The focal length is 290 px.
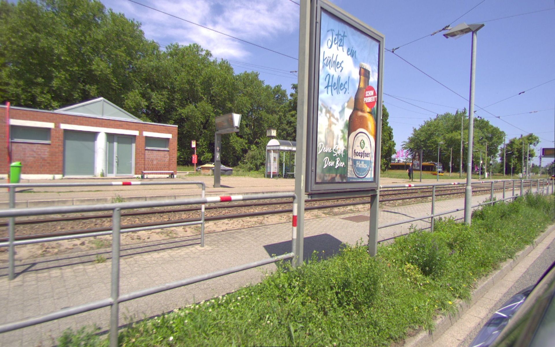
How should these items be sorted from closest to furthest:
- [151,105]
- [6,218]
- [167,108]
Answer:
[6,218], [151,105], [167,108]

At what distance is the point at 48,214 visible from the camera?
288 inches

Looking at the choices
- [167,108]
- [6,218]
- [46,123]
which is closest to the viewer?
[6,218]

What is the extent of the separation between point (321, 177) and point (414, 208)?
264 inches

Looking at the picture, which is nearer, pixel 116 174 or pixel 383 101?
pixel 383 101

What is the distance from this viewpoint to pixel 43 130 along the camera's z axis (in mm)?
14508

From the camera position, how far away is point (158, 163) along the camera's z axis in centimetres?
1803

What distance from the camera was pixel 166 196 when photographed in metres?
10.0

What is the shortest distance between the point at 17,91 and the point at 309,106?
4004 cm

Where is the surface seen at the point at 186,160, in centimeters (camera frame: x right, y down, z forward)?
(-1612, -169, 5269)

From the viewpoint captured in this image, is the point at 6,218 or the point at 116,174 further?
the point at 116,174

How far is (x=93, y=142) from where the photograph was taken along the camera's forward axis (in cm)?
1586

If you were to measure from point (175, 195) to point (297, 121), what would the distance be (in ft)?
27.4

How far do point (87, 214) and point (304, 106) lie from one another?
7354mm

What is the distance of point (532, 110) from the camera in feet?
68.9

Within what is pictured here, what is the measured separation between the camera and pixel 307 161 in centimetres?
284

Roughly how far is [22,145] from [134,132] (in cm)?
512

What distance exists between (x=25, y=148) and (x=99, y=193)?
7.66 metres

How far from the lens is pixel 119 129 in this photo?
16.4 m

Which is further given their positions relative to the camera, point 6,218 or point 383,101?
point 6,218

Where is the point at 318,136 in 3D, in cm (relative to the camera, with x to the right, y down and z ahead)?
(45, -32, 290)

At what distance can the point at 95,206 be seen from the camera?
26.6 ft

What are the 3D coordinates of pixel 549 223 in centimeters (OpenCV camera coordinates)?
(720, 134, 749)
